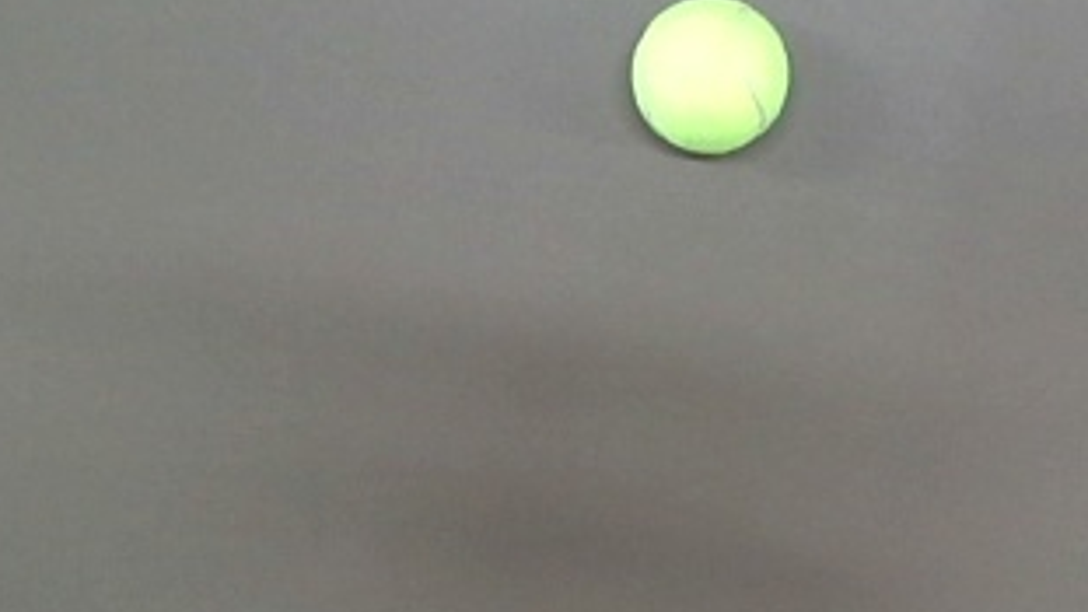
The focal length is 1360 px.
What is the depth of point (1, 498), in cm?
64.7
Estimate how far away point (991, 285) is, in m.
0.64
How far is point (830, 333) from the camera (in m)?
0.64
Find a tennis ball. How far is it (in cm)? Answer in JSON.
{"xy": [711, 78], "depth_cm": 55.7}
